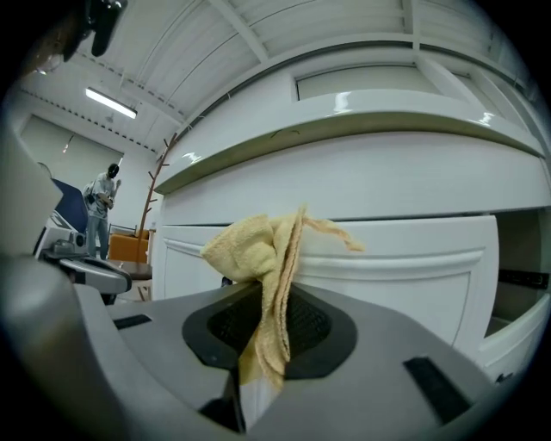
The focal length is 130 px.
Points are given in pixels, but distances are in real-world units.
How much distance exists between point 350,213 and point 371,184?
0.111ft

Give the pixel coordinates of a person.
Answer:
(104,206)

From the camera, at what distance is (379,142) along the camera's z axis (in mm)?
102

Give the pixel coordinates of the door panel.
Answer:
(414, 258)

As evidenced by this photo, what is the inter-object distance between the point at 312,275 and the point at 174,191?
1.197ft

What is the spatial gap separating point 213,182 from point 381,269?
0.816 ft

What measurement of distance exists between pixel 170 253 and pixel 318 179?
32.3cm

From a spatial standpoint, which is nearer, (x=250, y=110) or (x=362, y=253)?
(x=362, y=253)

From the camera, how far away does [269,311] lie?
9.3 centimetres

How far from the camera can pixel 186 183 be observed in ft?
0.82

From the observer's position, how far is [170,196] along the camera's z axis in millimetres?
289

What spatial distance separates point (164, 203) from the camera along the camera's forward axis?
1.010ft

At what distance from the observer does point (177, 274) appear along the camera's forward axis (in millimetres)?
213

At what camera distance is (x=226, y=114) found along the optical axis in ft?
4.57

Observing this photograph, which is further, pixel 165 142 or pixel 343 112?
pixel 165 142

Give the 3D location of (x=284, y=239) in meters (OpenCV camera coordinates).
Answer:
(0.007, 0.016, 0.094)

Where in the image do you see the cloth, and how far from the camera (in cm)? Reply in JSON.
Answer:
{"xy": [263, 255], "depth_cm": 9.4}

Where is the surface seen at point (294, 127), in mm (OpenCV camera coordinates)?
(21, -99, 123)

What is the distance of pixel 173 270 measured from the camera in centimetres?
22.3
